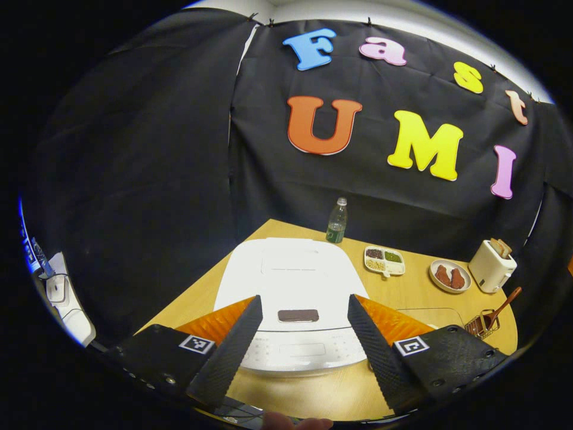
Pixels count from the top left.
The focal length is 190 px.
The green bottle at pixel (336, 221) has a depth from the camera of 21.8 inches.
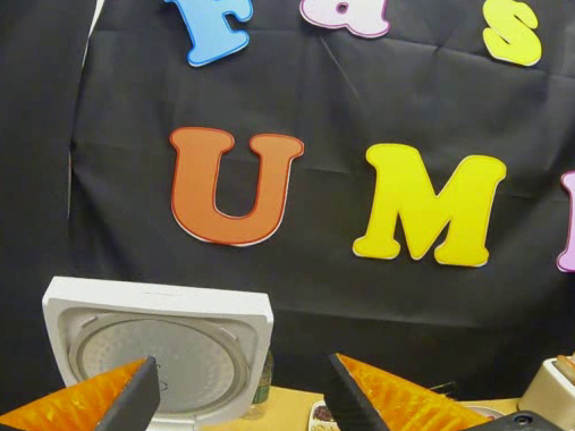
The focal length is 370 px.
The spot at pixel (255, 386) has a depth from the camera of 14.2 inches.
